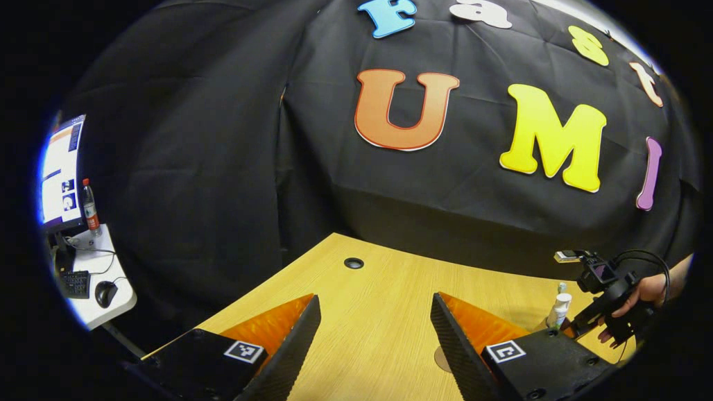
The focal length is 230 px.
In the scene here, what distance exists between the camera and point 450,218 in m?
0.565

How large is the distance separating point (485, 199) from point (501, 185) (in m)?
0.062

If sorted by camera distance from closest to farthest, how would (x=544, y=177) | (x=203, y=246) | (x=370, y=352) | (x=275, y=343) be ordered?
(x=275, y=343), (x=370, y=352), (x=544, y=177), (x=203, y=246)

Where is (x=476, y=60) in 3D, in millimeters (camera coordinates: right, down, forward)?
(344, -492, 471)

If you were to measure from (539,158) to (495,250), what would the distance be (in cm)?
32.8

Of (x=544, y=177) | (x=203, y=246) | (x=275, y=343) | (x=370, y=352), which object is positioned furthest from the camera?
(x=203, y=246)

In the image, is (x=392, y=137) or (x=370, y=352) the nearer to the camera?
(x=370, y=352)

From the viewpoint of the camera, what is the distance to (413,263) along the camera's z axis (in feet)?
1.967

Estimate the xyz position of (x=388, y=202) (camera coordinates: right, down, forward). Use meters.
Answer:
(0.090, 0.008, 0.630)

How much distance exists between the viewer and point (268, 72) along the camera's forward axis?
1.897 feet

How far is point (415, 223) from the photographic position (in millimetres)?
619

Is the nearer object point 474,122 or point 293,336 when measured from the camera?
point 293,336

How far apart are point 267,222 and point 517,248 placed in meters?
0.814

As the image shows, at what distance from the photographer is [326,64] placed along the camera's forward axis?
1.974 ft

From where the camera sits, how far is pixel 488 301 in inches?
16.83

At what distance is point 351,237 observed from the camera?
70.7cm

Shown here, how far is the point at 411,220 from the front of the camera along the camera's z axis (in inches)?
24.43

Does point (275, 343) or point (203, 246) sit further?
point (203, 246)

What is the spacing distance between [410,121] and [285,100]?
1.369ft

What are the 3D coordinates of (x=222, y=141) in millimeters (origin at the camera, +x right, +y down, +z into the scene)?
(-405, -202, 561)

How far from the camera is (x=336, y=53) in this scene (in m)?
0.593

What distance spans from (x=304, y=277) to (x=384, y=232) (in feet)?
0.988

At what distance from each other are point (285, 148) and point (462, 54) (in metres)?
0.671
